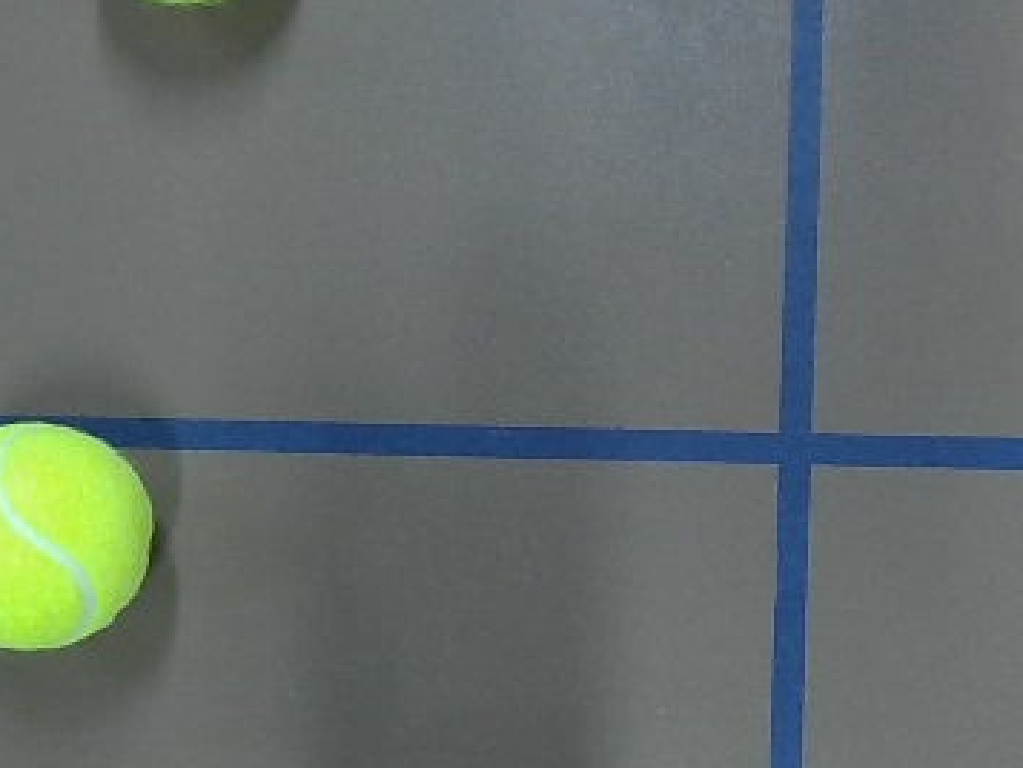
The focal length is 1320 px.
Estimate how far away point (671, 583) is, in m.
0.415
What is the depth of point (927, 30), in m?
0.421
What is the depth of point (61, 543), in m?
0.372
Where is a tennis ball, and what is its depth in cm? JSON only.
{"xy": [30, 534], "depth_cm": 36.9}
